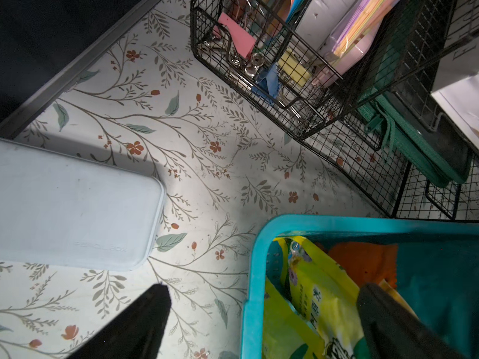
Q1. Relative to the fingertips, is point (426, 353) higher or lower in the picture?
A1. Lower.

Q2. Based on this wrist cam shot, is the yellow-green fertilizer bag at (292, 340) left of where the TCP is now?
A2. No.

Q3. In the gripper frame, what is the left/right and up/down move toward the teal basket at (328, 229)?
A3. Right: 6.1 cm, then down: 3.4 cm.

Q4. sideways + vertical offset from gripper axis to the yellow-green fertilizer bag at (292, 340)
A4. Right: 2.6 cm, then down: 9.8 cm.

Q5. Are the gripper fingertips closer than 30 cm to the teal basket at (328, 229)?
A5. Yes.

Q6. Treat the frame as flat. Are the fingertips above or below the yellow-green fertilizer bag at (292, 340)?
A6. Above.

